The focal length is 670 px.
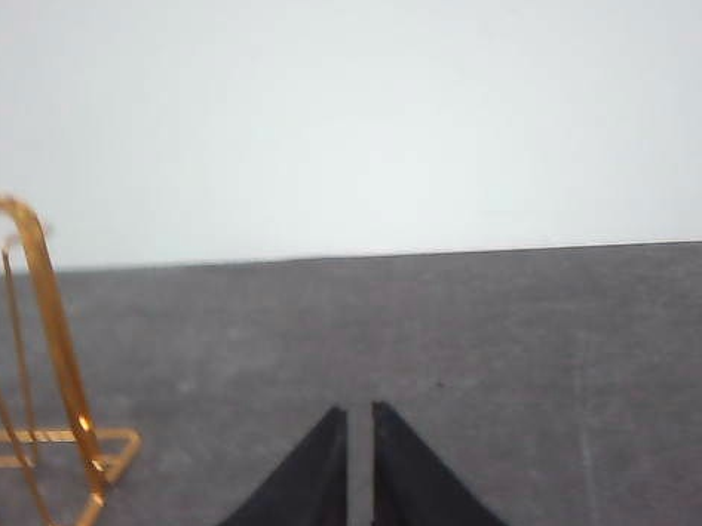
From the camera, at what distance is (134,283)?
712mm

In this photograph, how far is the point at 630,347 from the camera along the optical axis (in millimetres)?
509

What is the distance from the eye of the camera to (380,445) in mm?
108

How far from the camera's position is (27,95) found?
707 millimetres

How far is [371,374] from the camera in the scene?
49.6 cm

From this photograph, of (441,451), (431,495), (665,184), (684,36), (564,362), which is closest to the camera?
(431,495)

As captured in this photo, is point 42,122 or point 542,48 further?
point 42,122

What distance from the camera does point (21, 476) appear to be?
409 millimetres

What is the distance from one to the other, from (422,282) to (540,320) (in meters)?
0.138

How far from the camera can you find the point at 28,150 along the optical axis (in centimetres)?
72.9

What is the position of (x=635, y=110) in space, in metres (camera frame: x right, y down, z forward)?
(0.279, -0.150, 0.658)

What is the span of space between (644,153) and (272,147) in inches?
14.89

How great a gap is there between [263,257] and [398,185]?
0.564 ft

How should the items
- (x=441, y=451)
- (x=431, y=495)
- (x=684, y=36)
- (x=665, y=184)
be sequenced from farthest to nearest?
(x=665, y=184), (x=684, y=36), (x=441, y=451), (x=431, y=495)

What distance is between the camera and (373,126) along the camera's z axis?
68.7cm

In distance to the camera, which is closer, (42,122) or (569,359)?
(569,359)

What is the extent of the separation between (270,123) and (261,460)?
392 mm

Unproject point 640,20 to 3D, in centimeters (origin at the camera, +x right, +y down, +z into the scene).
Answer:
(27.0, -22.7, 62.7)

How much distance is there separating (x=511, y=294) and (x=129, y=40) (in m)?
0.449

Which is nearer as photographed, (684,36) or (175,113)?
(684,36)

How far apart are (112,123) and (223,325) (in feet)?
0.881

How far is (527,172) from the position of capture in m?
0.692

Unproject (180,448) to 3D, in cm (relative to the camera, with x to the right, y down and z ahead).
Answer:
(-10.7, 11.7, 42.3)
